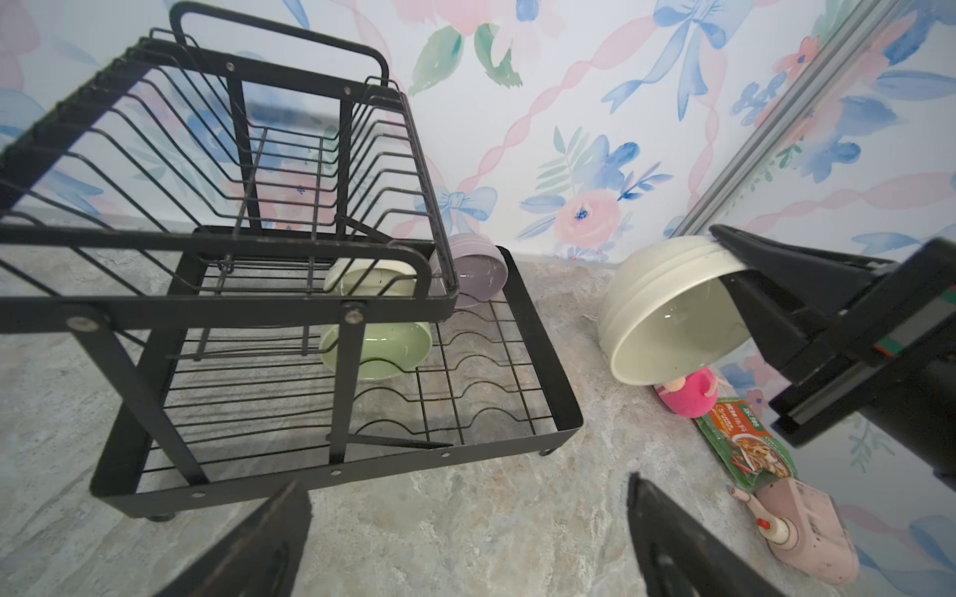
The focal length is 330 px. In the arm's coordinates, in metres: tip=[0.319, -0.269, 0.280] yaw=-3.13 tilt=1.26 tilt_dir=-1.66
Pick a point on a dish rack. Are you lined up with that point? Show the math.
Dish rack: pixel (200, 320)
Going straight down, the gripper lands: below the image
Error right in the image: about -0.108 m
Error up in the image: about 0.063 m
Image right, in the arm's axes = (cos(yaw), sin(yaw)) = (cos(-3.13), sin(-3.13)) = (-1.000, -0.012)
Image up, in the arm's axes = (-sin(yaw), cos(yaw)) = (0.012, -1.000)
Move = error right * image right + error up * image up = -0.108 * (-1.000, -0.012) + 0.063 * (0.012, -1.000) = (0.109, -0.062) m
New position = tip + move = (0.319, -0.269) + (0.109, -0.062) = (0.428, -0.331) m
Length of the move = sqrt(0.109^2 + (-0.062)^2) = 0.125 m
Lined up (within 0.02 m)? 0.125 >= 0.02, so no
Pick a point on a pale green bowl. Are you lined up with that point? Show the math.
Pale green bowl: pixel (400, 343)
Going straight down, the gripper lands: below the image
Error right in the image: about -0.020 m
Error up in the image: about 0.213 m
Image right, in the arm's axes = (cos(yaw), sin(yaw)) = (cos(-3.13), sin(-3.13)) = (-1.000, -0.012)
Image up, in the arm's axes = (-sin(yaw), cos(yaw)) = (0.012, -1.000)
Move = error right * image right + error up * image up = -0.020 * (-1.000, -0.012) + 0.213 * (0.012, -1.000) = (0.023, -0.213) m
New position = tip + move = (0.319, -0.269) + (0.023, -0.213) = (0.342, -0.482) m
Length of the move = sqrt(0.023^2 + (-0.213)^2) = 0.214 m
Lined up (within 0.02 m)? 0.214 >= 0.02, so no
